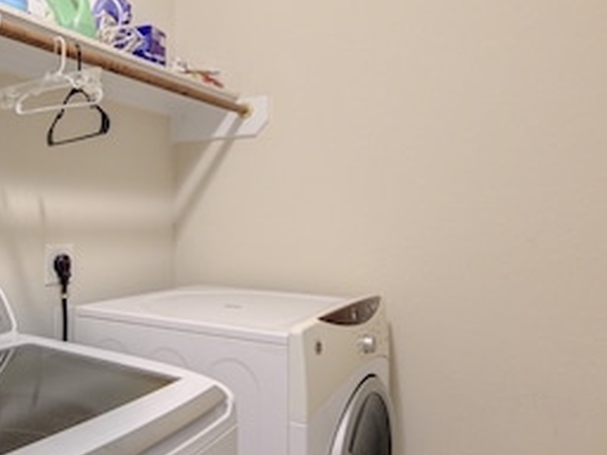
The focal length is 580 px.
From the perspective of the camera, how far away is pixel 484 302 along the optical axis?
2.03 m

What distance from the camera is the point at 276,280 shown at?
2.21 m

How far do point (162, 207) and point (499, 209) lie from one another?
3.82 ft

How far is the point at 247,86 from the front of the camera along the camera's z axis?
2247 millimetres

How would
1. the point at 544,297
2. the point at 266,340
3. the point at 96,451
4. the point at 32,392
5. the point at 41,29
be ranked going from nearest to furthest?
the point at 96,451 → the point at 32,392 → the point at 41,29 → the point at 266,340 → the point at 544,297

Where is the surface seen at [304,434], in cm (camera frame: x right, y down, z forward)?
(-2, 46, 135)

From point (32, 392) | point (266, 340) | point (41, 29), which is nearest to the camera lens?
point (32, 392)

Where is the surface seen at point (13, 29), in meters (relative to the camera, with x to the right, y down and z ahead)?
(-0.60, -0.41, 1.07)

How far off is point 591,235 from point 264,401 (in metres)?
1.12

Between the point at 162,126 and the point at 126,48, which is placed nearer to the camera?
the point at 126,48

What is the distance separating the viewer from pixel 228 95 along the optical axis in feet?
6.62

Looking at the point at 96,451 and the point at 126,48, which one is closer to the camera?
the point at 96,451

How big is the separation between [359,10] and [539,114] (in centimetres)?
66

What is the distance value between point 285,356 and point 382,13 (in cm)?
130

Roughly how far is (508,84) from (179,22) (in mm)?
1239

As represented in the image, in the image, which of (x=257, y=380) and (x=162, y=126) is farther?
(x=162, y=126)

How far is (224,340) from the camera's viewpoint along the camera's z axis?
1.41 metres

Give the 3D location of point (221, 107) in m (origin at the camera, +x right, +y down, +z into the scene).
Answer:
(-0.32, -0.44, 2.10)

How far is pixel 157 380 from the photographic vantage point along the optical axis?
3.35 ft

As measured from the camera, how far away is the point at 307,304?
1.87m

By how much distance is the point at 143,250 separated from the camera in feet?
7.02

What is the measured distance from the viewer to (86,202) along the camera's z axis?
1817 millimetres

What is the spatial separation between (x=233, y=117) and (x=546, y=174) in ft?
3.38
